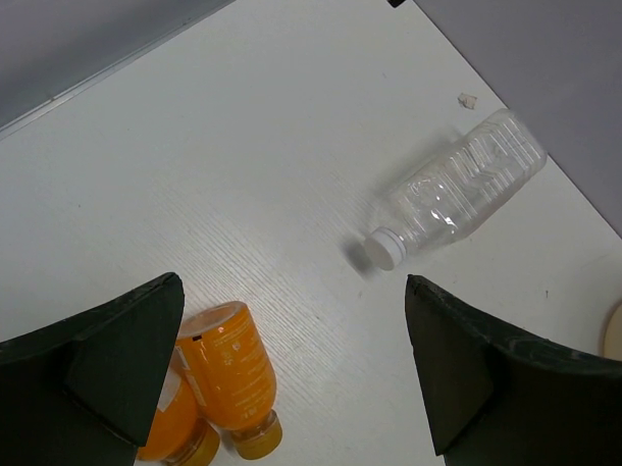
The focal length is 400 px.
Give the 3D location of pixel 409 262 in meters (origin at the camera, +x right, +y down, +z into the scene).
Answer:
(0.108, 0.032, 0.439)

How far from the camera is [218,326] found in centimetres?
28.7

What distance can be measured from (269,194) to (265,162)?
34 mm

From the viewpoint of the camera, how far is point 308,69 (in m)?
0.453

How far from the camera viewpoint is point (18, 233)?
31.8 cm

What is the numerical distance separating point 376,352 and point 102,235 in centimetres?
27.8

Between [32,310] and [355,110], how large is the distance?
37.0 centimetres

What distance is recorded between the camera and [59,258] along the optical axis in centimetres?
32.3

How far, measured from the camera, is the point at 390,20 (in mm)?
515

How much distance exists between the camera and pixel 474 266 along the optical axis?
18.40 inches

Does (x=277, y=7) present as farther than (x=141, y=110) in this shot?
Yes

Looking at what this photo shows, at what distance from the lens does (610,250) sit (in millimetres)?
555

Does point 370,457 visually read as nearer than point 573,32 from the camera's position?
Yes

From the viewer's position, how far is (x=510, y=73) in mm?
522

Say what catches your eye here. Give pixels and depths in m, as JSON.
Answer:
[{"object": "orange bottle", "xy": [230, 372], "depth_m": 0.286}]

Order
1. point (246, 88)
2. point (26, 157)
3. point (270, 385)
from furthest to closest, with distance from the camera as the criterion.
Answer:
point (246, 88), point (26, 157), point (270, 385)

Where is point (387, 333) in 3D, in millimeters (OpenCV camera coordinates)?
(79, 103, 408)

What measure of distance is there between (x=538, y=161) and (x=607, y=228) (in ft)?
0.746
